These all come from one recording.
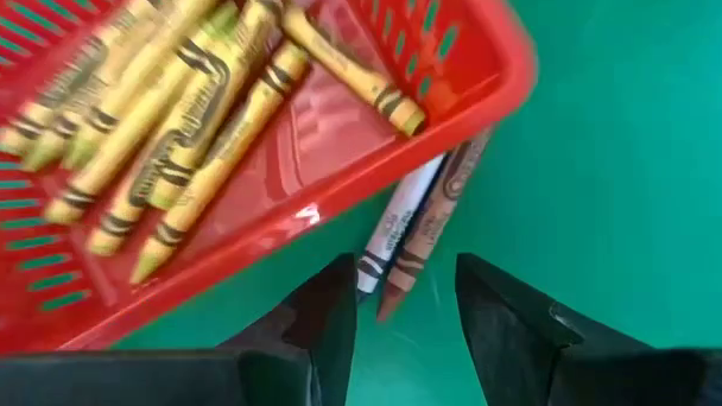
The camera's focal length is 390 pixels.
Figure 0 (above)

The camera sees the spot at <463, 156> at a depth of twelve centimetres.
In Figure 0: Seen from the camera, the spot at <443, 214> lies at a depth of twelve centimetres.
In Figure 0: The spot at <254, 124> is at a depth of thirteen centimetres.
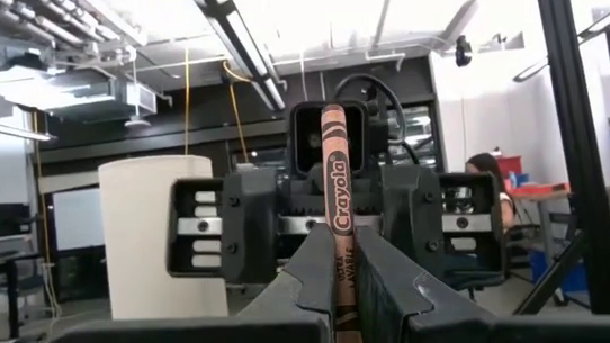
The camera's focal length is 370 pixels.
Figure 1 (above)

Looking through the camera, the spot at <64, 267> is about three hundred eighty centimetres away.
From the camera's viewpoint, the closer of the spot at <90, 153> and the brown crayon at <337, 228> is the brown crayon at <337, 228>.
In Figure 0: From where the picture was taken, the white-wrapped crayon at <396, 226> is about twelve centimetres away.
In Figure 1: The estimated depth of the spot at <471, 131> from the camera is three hundred sixty-seven centimetres.
